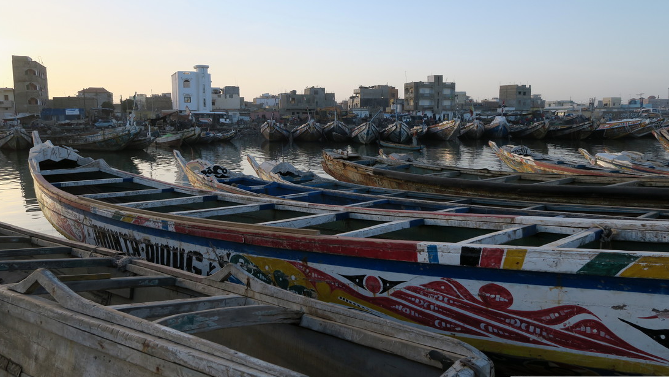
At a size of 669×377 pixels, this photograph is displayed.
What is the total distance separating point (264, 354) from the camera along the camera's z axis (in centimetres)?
364

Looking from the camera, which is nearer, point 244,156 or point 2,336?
point 2,336

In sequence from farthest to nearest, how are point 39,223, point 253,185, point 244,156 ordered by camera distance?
point 244,156, point 39,223, point 253,185

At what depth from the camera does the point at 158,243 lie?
5.87 metres

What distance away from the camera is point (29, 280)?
3.52 metres

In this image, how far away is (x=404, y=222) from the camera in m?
5.24

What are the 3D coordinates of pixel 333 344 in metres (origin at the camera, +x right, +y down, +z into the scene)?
(-0.01, 1.01, 3.30)

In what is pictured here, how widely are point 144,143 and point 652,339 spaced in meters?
33.9

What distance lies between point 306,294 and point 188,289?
1.12 meters

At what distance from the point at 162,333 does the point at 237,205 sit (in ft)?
13.4

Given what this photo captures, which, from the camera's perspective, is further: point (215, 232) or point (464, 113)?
point (464, 113)

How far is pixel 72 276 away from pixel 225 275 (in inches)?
49.1

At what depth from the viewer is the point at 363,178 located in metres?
13.1

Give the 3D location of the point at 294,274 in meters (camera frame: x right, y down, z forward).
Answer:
(-0.37, 0.80, 4.75)

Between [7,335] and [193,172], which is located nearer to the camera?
[7,335]

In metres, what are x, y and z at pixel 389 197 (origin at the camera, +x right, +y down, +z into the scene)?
(0.79, 0.13, 7.36)

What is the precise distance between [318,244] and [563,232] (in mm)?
2211

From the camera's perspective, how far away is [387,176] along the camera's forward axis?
11661mm

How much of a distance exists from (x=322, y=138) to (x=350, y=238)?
4060cm

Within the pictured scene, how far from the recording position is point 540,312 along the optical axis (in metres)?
3.64

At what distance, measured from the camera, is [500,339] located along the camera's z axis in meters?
3.84

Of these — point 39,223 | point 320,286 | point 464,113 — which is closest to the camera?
point 320,286

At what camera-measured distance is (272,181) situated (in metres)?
9.51
